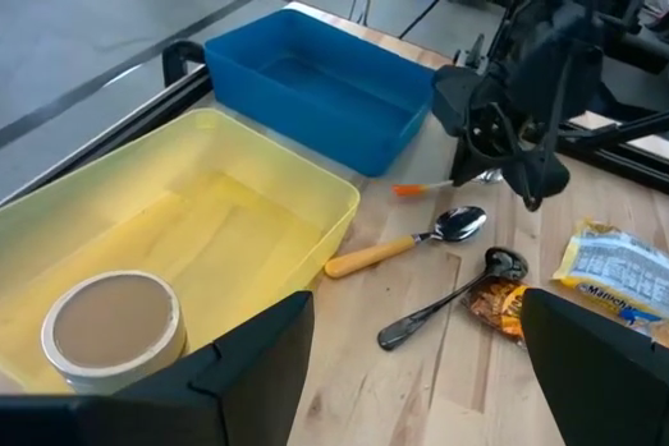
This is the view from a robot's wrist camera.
[request] Along the viewing direction, how far away is the spoon @ <504, 263>? No need to be exact.
[reply] 43 centimeters.
[request] To grab the spoon @ <504, 263>, do I steer left or right?
[reply] Right.
